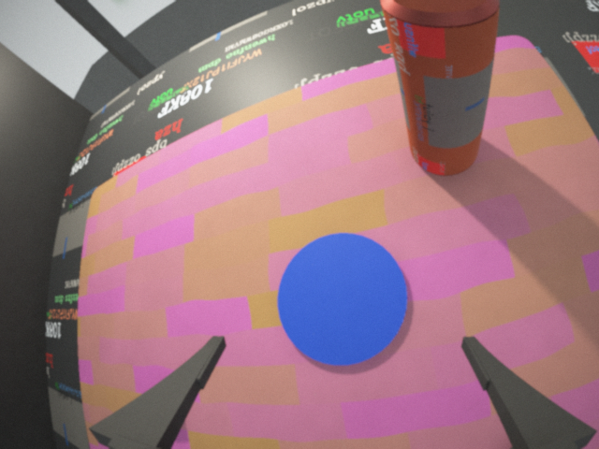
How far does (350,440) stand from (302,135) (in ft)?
0.808

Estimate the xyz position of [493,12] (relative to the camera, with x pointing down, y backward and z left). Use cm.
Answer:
(-8.4, -8.0, -7.3)

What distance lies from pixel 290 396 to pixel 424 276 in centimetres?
12.6

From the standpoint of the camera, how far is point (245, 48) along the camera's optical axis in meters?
0.358

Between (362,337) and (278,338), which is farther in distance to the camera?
(278,338)

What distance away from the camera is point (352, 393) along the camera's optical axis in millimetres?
178

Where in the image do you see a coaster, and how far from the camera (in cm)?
(342, 298), 19.8 cm

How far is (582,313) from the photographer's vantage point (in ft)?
0.422

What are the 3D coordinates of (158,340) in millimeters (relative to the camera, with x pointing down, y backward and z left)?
(109, -258, 138)

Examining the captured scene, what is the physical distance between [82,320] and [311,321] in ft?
1.087

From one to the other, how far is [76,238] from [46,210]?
4.96 inches

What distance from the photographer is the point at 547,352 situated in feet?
0.436

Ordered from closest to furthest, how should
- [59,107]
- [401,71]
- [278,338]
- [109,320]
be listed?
1. [401,71]
2. [278,338]
3. [109,320]
4. [59,107]

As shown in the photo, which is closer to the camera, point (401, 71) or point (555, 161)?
point (401, 71)

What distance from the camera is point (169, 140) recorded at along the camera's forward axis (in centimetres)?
34.9

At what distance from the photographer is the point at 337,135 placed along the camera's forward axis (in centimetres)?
24.8

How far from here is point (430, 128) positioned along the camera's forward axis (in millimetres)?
152

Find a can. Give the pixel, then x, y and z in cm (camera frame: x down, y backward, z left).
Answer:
(443, 76), at (-6.6, -11.2, -6.2)

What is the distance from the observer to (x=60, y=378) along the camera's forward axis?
323 mm
